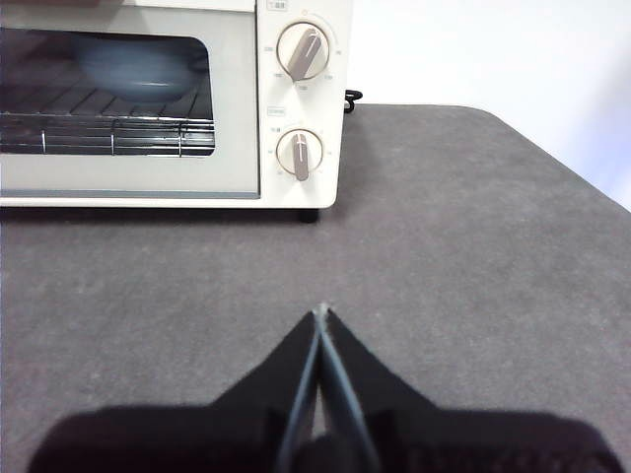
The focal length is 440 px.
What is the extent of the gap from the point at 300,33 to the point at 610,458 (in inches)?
11.92

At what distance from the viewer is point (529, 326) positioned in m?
0.319

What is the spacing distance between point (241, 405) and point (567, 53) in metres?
0.880

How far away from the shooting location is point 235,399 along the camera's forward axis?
81 millimetres

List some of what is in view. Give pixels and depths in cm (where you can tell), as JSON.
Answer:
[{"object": "oven", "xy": [169, 99]}, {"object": "blue bowl", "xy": [137, 67]}, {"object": "table", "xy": [473, 247], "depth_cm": 40.0}]

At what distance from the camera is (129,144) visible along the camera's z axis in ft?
1.109

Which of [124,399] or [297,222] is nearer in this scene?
[124,399]

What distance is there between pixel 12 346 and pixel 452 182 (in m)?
0.436

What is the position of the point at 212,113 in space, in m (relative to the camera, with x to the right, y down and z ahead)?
(-0.082, -0.090, 0.331)

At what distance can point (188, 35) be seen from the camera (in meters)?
0.299

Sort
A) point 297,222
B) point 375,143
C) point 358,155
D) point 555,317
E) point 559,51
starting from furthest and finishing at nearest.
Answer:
point 559,51 > point 375,143 > point 358,155 > point 297,222 > point 555,317

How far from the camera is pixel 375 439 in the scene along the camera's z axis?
67 millimetres

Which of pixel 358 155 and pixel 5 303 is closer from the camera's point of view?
pixel 5 303

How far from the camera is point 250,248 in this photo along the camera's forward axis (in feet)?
1.214

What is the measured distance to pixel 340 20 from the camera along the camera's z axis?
0.302 meters

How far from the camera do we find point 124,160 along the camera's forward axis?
13.55 inches

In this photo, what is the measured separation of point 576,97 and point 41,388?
0.907 m

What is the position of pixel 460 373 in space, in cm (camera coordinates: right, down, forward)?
(8.6, 8.7, 27.8)
